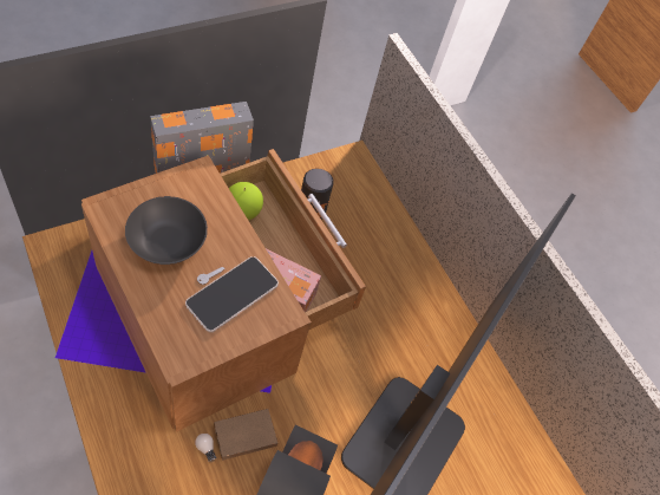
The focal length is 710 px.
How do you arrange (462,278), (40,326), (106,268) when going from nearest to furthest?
(106,268)
(462,278)
(40,326)

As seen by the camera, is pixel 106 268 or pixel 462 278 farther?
pixel 462 278

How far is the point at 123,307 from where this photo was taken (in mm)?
1297

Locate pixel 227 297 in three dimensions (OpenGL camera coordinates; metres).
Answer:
(-0.177, -0.085, -1.217)

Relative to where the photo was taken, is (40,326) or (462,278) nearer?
(462,278)

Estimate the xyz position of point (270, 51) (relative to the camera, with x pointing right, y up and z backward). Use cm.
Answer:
(-15.2, 50.5, -181.4)

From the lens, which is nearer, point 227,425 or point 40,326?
point 227,425

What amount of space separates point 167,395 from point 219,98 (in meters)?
0.935

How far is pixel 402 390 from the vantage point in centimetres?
141.9

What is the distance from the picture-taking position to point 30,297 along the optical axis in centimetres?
223.7

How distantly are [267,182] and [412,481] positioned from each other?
0.655 meters

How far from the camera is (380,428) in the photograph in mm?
1371

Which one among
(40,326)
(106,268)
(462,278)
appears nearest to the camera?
(106,268)

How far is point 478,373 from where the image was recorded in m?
1.476

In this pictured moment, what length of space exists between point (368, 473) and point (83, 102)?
106.6 centimetres

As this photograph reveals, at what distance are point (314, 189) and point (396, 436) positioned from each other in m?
0.533

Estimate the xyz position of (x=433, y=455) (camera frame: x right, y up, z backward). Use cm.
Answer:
(19.5, -39.2, -135.9)

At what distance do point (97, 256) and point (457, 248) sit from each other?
0.741 m

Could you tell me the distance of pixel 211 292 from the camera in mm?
1217

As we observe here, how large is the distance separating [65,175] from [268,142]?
602 millimetres

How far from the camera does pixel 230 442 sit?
1299 millimetres

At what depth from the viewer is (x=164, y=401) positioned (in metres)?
1.261

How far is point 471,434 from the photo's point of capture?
4.606 ft
